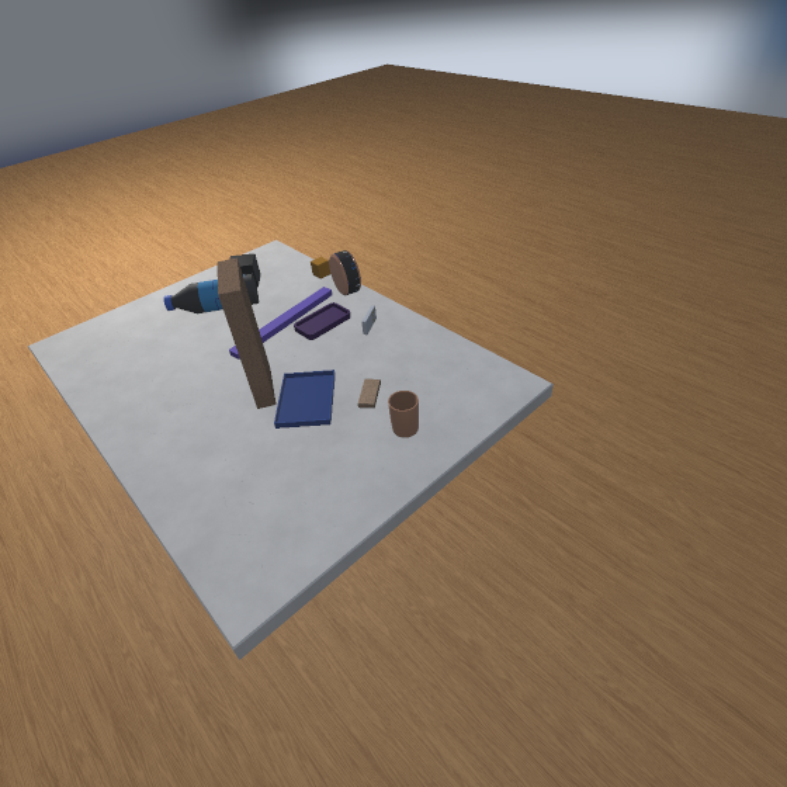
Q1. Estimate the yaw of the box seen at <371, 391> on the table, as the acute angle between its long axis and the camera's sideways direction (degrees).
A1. 82 degrees

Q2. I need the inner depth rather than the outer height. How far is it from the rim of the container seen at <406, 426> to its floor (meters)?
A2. 0.049 m

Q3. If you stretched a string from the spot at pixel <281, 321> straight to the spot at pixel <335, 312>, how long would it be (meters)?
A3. 0.103 m

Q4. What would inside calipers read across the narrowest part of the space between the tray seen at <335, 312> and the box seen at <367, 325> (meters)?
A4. 0.043 m

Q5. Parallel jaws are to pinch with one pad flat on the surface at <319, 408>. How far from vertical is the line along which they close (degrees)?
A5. 0 degrees

